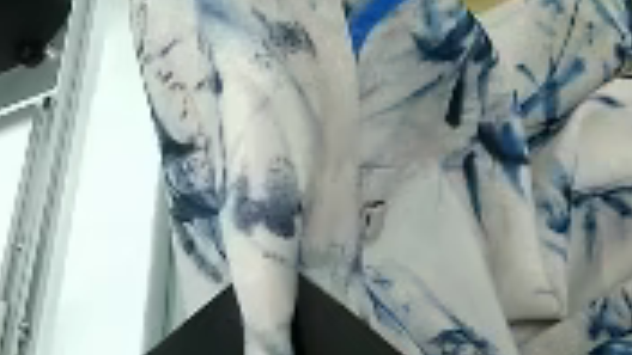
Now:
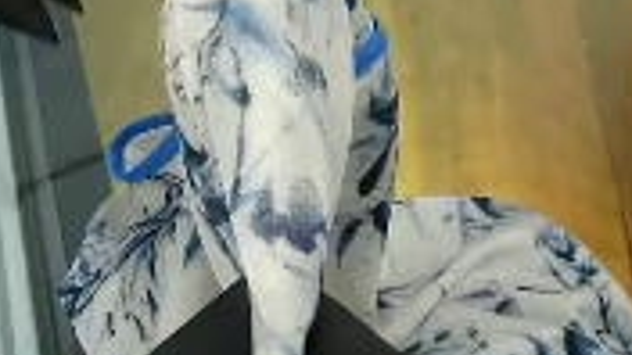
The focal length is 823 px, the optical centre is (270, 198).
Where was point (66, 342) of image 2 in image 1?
hidden
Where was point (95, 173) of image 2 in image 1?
hidden
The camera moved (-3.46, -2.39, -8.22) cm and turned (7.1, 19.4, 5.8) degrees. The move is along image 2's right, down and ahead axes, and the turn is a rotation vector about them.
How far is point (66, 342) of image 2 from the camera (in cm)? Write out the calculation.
Match in image 1: hidden, so can't triangulate
Estimated depth ≈ 51.4 cm
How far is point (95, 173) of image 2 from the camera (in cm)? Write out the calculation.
Match in image 1: hidden, so can't triangulate
Estimated depth ≈ 59.5 cm
